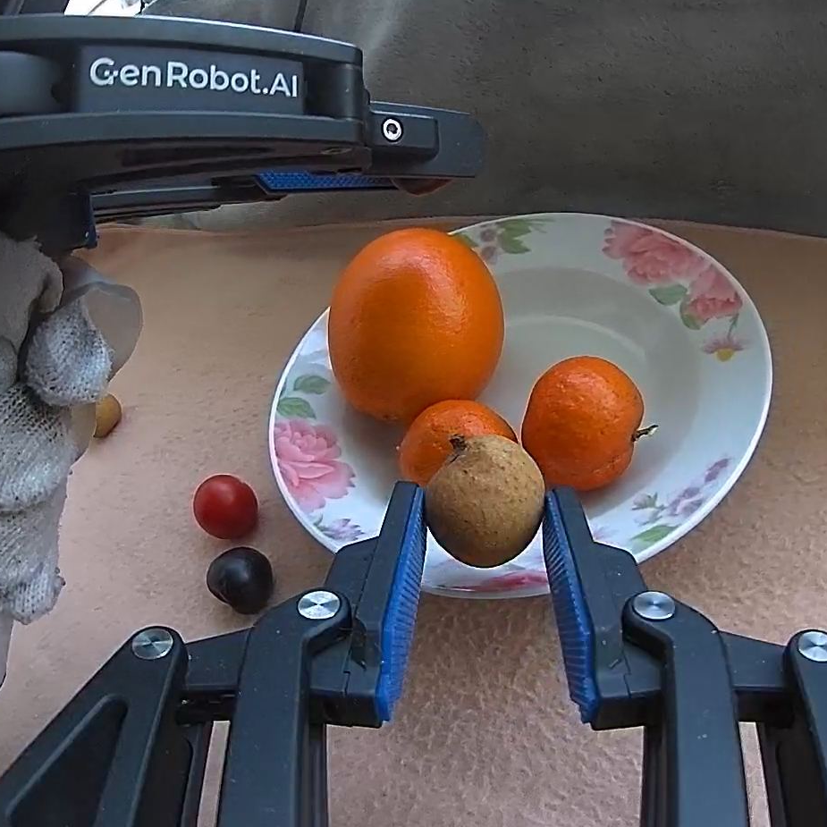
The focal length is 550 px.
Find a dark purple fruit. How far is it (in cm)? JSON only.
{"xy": [239, 578], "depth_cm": 16.5}
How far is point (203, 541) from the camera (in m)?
0.197
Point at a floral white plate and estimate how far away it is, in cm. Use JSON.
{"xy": [631, 295], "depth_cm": 21.9}
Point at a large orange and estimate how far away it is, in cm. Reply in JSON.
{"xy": [417, 316], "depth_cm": 17.6}
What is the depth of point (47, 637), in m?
0.166
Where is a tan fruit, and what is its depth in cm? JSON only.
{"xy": [486, 493], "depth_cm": 11.4}
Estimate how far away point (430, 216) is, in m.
0.299
